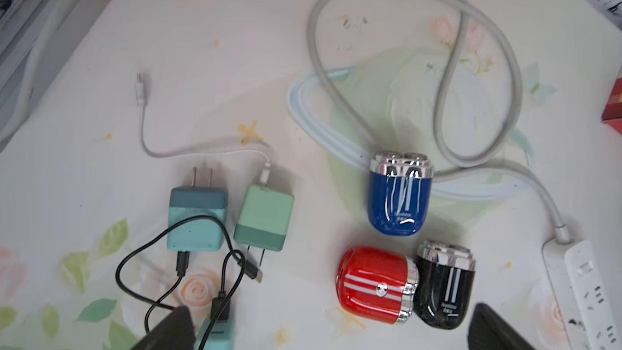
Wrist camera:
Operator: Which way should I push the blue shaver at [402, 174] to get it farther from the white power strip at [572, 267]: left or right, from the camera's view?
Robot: left
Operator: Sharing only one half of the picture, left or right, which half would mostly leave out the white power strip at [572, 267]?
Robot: left
